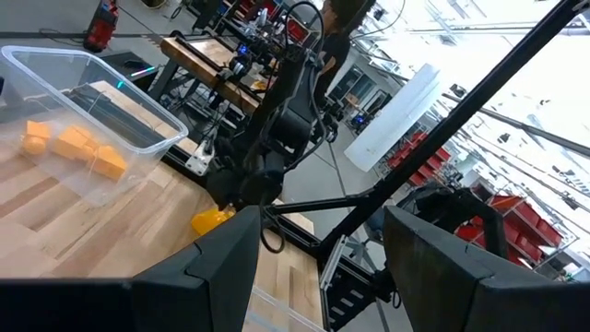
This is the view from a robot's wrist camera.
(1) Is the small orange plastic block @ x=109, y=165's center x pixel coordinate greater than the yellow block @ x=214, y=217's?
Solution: no
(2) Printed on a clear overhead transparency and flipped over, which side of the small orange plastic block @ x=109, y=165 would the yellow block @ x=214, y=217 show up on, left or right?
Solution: left
